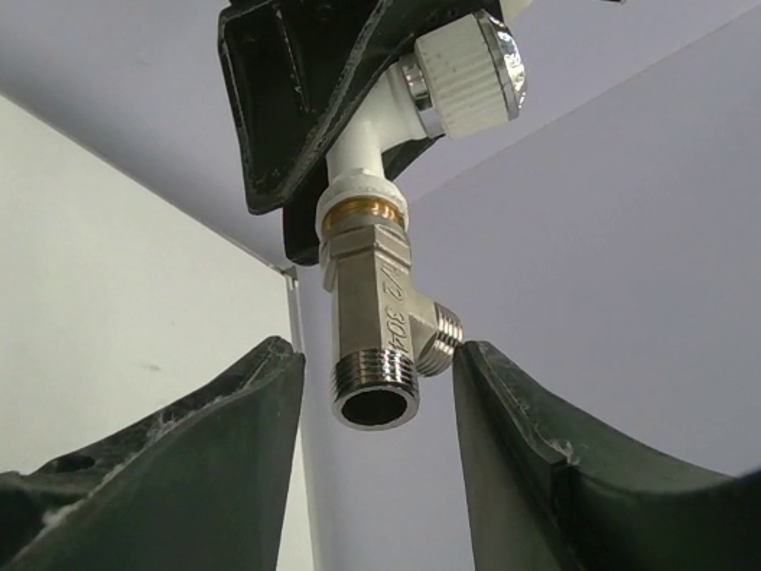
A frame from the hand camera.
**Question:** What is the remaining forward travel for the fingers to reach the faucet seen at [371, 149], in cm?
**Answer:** 8.1 cm

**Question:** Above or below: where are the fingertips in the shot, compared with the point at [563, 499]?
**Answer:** above

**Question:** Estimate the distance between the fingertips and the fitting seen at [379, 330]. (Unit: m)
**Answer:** 0.006 m

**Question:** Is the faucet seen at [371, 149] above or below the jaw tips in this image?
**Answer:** above

